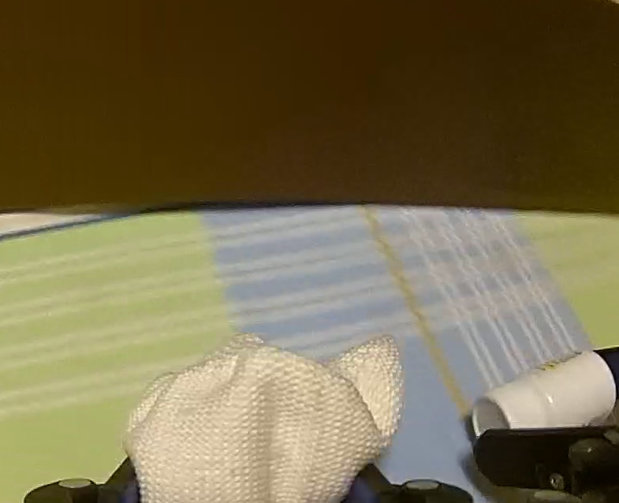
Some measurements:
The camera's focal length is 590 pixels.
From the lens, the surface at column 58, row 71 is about 16.6 cm away.
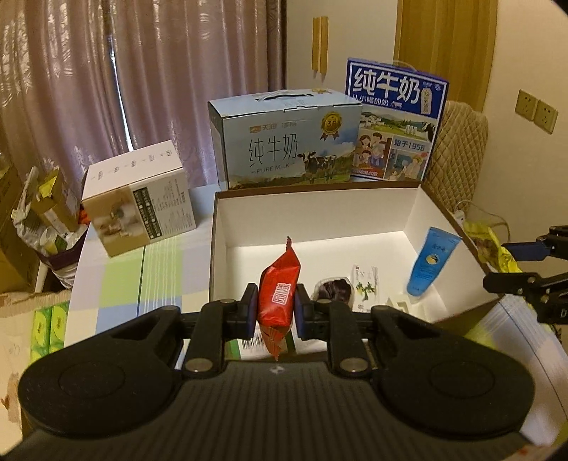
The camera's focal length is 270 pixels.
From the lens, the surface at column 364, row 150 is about 56.9 cm away.
